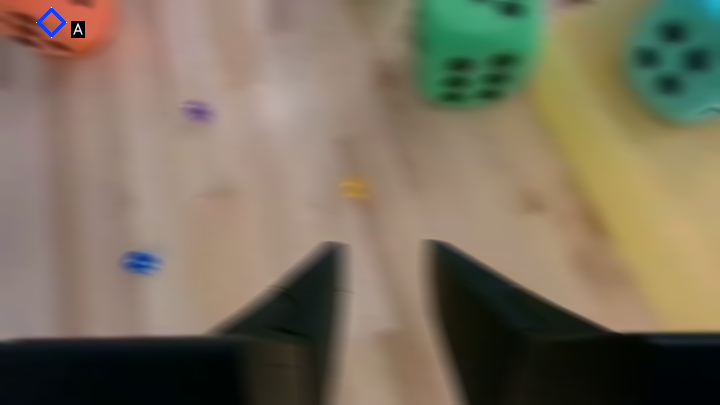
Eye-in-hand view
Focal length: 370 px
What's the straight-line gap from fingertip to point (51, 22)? ~15.6 inches
